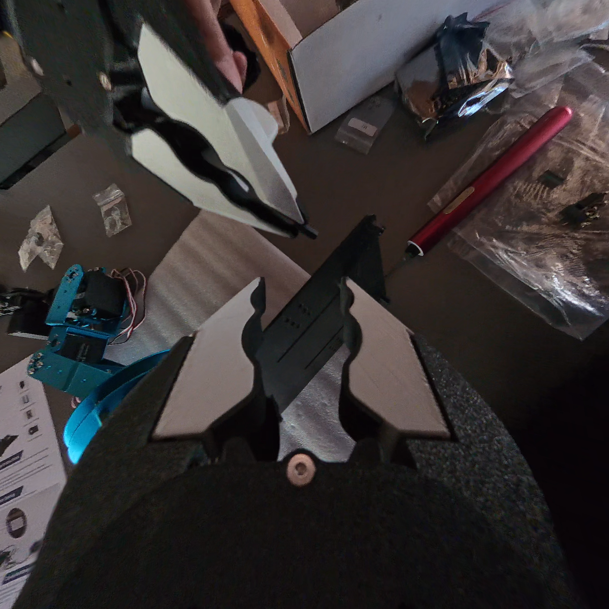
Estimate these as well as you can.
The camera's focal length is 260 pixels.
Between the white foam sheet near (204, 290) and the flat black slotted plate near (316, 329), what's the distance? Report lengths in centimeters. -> 17.1 cm.
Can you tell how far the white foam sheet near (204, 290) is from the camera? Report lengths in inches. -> 11.4 in.
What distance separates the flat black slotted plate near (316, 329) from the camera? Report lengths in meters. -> 0.174 m.
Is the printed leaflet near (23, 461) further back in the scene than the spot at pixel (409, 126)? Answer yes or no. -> Yes.
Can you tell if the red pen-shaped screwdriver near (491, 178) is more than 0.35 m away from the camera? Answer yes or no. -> No.
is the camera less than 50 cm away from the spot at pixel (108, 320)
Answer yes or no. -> Yes.
